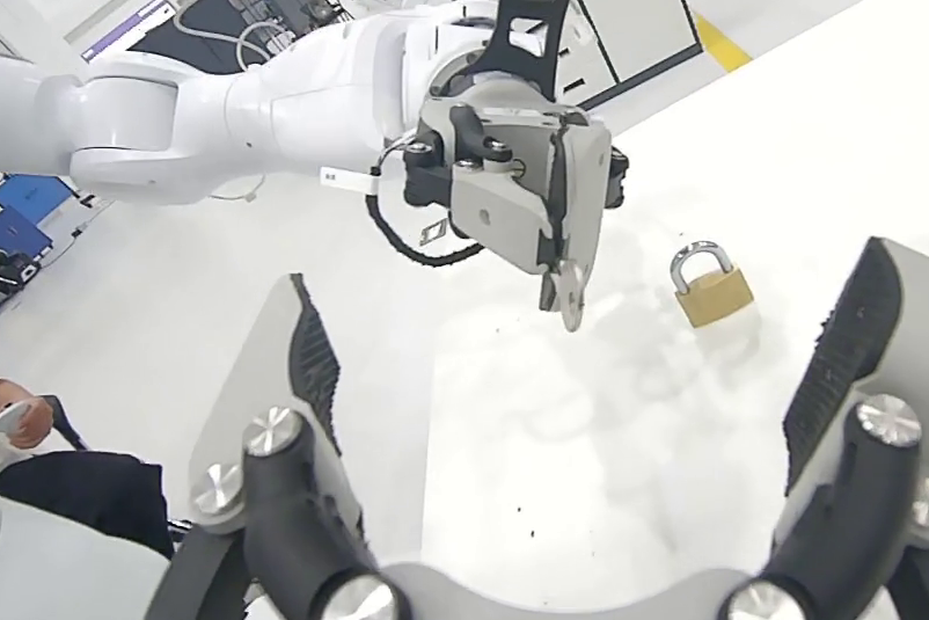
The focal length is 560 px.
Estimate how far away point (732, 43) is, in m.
2.356
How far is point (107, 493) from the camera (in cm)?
100.5
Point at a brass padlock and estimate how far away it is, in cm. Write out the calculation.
Position in the image: (721, 292)
Opposite edges: (676, 296), (735, 266)
Apparent span = √((735 − 676)² + (296 − 266)²) = 66 px
Actual span ≈ 4.1 cm
Distance = focal length × actual span / apparent span = 560 × 4.1 / 66 = 34.8 cm
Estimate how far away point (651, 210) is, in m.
0.494
